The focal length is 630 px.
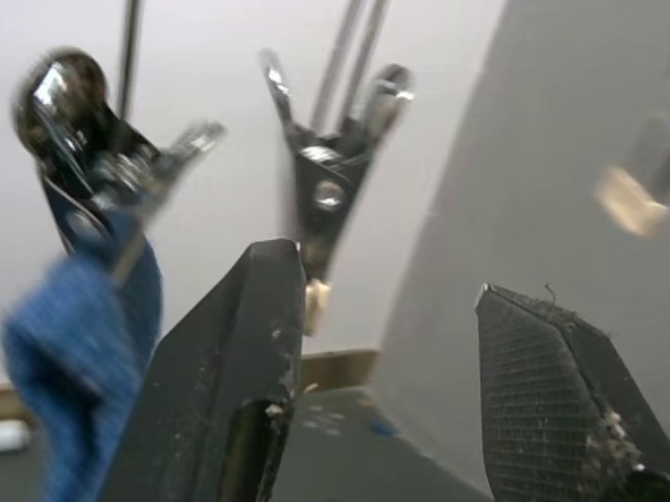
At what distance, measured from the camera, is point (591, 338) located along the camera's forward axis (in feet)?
0.270

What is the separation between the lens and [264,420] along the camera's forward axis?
6.7 cm

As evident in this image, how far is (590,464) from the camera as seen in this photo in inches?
2.70

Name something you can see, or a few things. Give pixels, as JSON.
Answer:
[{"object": "metal clip", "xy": [334, 177]}]

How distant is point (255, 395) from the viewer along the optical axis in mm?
66

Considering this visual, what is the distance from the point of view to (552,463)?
0.075 metres

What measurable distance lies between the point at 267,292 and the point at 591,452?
0.043m

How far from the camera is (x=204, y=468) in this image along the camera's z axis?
0.200 ft

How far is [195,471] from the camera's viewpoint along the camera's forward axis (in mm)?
61

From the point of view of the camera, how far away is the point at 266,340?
7.2cm

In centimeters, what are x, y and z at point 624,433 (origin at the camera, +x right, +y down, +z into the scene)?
(3.1, 2.0, 6.6)

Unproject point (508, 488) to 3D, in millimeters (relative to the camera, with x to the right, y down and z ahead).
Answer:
(23, 32, 83)
